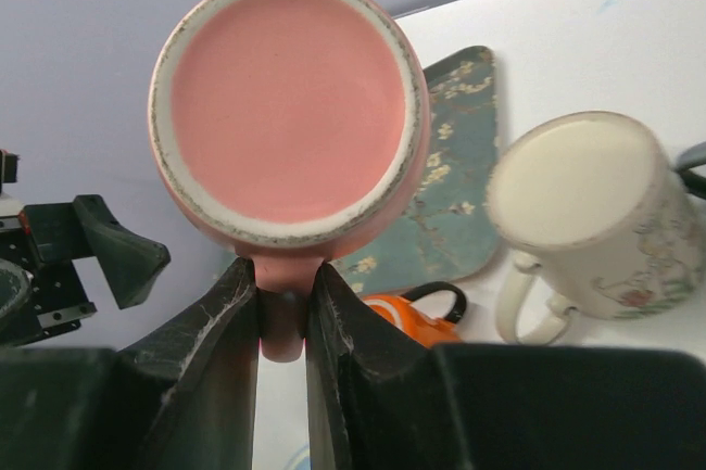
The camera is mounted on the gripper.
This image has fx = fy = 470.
What's the distance to the cream mug at 594,215 from the camera position?
(A) 7.4 centimeters
(B) 4.0 centimeters
(C) 13.9 centimeters
(D) 26.0 centimeters
D

Please work out how wide the pink faceted mug at 290,104 is.
(A) 5.9 centimeters
(B) 8.4 centimeters
(C) 4.2 centimeters
A

From end to end, how long is the cream mug at 594,215?
(A) 6.8 centimeters
(B) 14.1 centimeters
(C) 3.3 centimeters
(D) 29.2 centimeters
B

Depth reading at the orange mug at 431,331?
(A) 79.7 centimeters
(B) 36.4 centimeters
(C) 174.6 centimeters
B

In the actual world, the cream mug at 594,215 is how far from the pink faceted mug at 290,104?
(A) 14.9 centimeters
(B) 38.0 centimeters
(C) 23.8 centimeters
C

